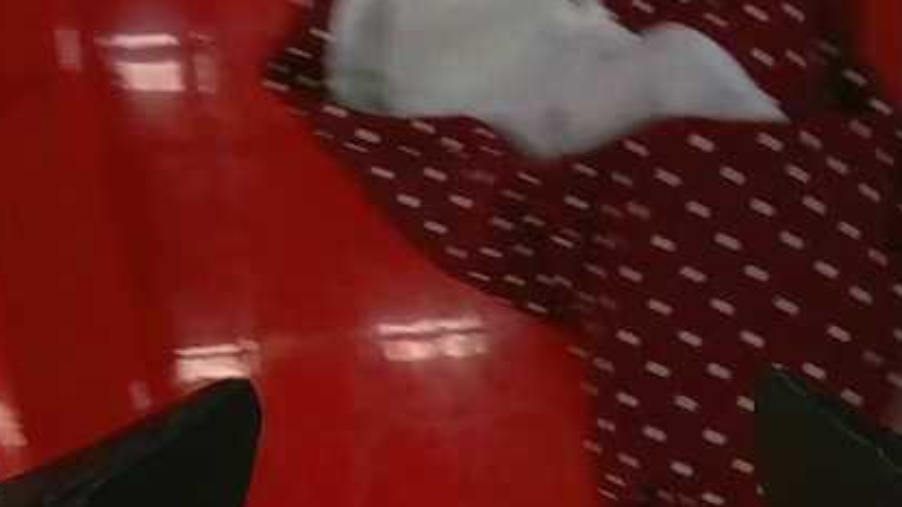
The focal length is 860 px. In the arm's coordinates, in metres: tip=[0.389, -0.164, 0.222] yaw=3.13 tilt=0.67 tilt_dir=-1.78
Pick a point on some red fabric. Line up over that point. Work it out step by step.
Red fabric: pixel (705, 251)
Spot straight below the gripper: (451, 249)
Error right in the picture ≈ 0.076 m
Error up in the picture ≈ 0.003 m
Picture right, in the arm's axes = (cos(yaw), sin(yaw)) = (cos(3.13), sin(3.13)) = (-1.000, 0.012)
Picture up, in the arm's axes = (-sin(yaw), cos(yaw)) = (-0.012, -1.000)
Move = error right · picture right + error up · picture up = 0.076 · (-1.000, 0.012) + 0.003 · (-0.012, -1.000) = (-0.076, -0.002) m
New position = tip + move = (0.389, -0.164) + (-0.076, -0.002) = (0.313, -0.166) m
Length of the move = √((-0.076)² + (-0.002)²) = 0.076 m
Lined up to begin with (within 0.02 m)? 0.076 ≥ 0.02, so no
